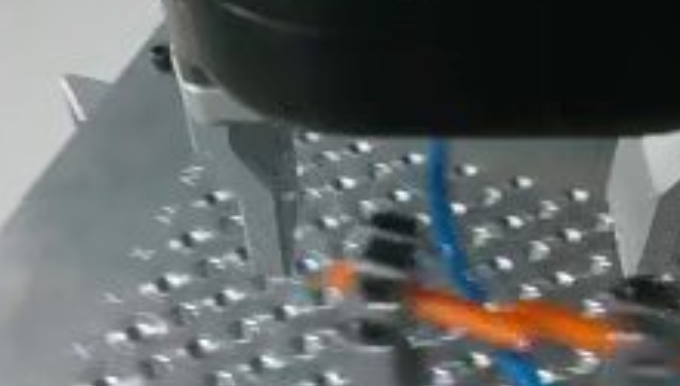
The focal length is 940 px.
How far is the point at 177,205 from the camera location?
1.069 feet

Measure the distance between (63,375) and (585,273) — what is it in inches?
6.48

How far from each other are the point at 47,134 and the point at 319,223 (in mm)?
1143

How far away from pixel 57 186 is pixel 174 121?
5.0cm

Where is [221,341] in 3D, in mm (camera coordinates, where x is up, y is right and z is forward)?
(-45, -36, 285)

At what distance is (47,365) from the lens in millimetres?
280

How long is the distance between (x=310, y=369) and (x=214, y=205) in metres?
0.076

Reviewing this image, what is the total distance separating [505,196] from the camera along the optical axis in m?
0.328

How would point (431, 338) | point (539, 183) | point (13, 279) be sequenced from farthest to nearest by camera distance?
point (539, 183) > point (13, 279) > point (431, 338)

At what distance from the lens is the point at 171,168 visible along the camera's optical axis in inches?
13.35

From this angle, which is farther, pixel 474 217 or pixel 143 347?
pixel 474 217

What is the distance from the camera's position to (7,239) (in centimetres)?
31.6

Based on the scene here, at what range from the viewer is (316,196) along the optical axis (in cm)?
32.9

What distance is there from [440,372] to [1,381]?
0.127 m

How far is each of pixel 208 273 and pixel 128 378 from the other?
45 millimetres

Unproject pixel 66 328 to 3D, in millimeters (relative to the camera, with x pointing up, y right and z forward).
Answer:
(-41, -83, 289)

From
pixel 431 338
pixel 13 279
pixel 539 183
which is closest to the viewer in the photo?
pixel 431 338

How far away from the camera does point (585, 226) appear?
1.038ft

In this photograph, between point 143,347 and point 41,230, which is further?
point 41,230

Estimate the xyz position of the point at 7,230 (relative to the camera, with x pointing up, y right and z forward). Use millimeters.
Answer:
(-12, -110, 319)

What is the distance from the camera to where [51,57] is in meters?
1.501

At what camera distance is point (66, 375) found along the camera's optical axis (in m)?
0.278
